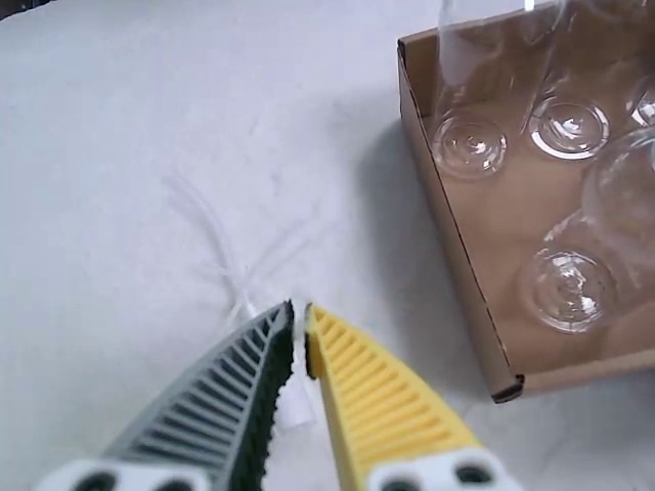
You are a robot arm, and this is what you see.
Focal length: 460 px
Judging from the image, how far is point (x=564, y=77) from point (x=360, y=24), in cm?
13.2 centimetres
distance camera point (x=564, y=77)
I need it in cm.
23.3 centimetres
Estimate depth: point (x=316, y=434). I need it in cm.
19.8 centimetres
